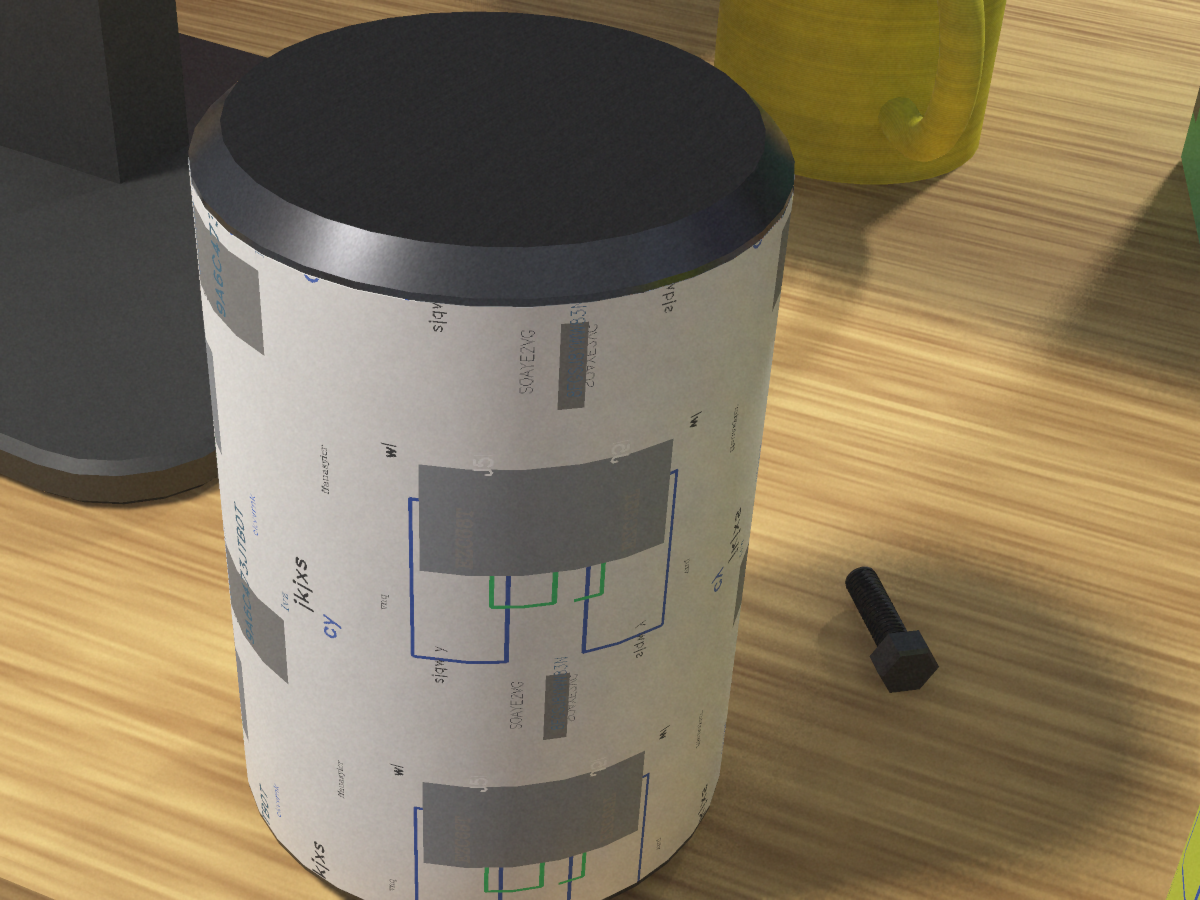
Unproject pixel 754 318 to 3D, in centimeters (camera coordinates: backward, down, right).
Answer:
(-20.9, -1.6, 1.8)

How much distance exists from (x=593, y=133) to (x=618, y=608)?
0.058m

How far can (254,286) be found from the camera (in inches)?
7.76

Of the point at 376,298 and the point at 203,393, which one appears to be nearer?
the point at 376,298

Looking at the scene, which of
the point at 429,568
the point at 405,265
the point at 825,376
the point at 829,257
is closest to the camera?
the point at 405,265

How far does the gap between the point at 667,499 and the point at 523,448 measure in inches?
0.88

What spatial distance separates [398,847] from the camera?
23.8 cm

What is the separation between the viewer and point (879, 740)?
28.5 centimetres

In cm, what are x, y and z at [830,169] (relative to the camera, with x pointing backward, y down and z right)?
(-44.6, -7.1, 5.9)

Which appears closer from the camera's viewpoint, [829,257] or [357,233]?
[357,233]

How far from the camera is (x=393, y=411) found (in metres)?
0.196

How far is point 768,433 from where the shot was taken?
1.163 feet

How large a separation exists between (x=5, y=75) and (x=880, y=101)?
0.209 m

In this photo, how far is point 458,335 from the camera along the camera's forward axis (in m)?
0.189

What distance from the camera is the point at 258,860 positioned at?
0.258 meters

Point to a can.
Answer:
(487, 441)

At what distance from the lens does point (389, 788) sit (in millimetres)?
232
